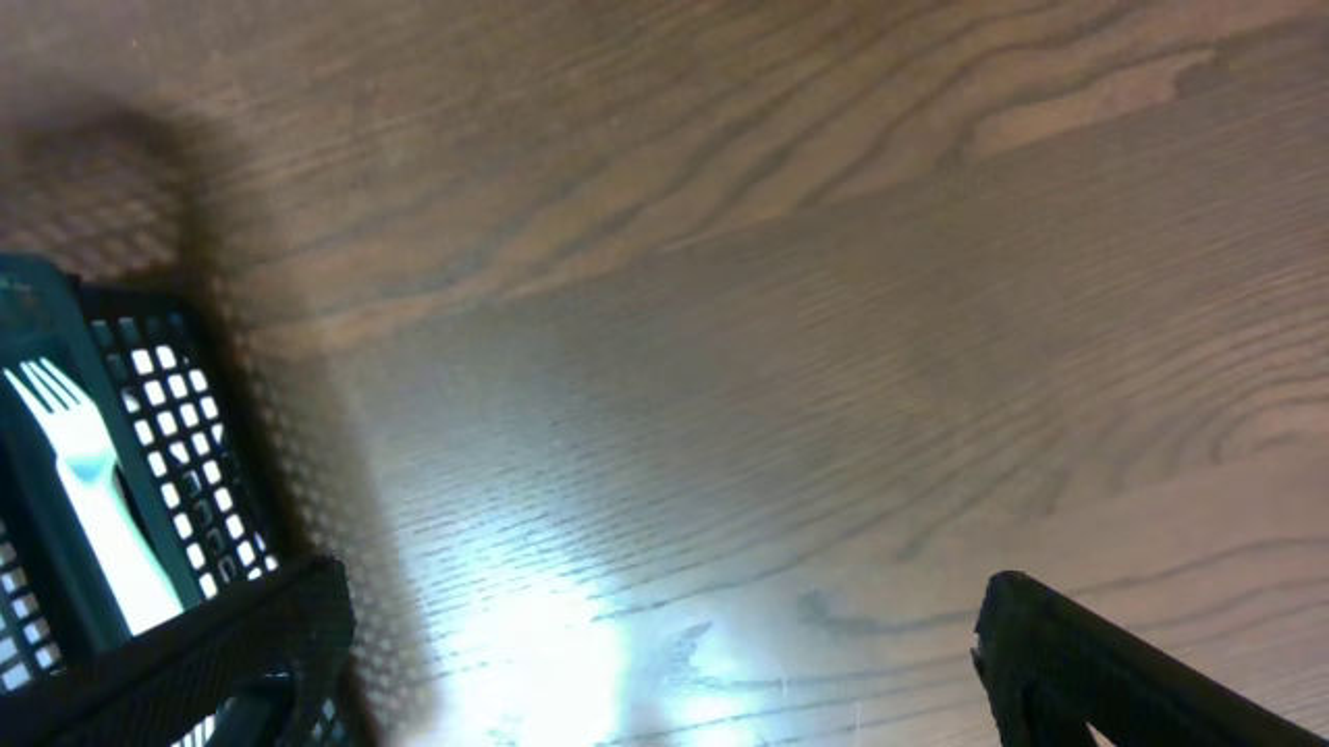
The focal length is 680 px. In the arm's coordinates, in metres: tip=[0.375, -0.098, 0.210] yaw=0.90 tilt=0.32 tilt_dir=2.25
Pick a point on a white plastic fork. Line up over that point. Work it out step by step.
White plastic fork: at (67, 413)
Where the gripper would land: (626, 391)
Offset right in the picture: about -0.239 m
Offset up in the picture: about -0.007 m
Picture right, in the arm's axes = (cos(yaw), sin(yaw)) = (cos(0.90), sin(0.90)) = (0.622, 0.783)
Picture up, in the arm's axes = (-sin(yaw), cos(yaw)) = (-0.783, 0.622)
Move = offset right * picture right + offset up * picture up = -0.239 * (0.622, 0.783) + (-0.007) * (-0.783, 0.622) = (-0.143, -0.191) m
Target = tip + move = (0.375, -0.098) + (-0.143, -0.191) = (0.232, -0.289) m
Distance to move = sqrt((-0.143)^2 + (-0.191)^2) = 0.239 m
Lined up already (within 0.02 m)? 0.239 >= 0.02, so no
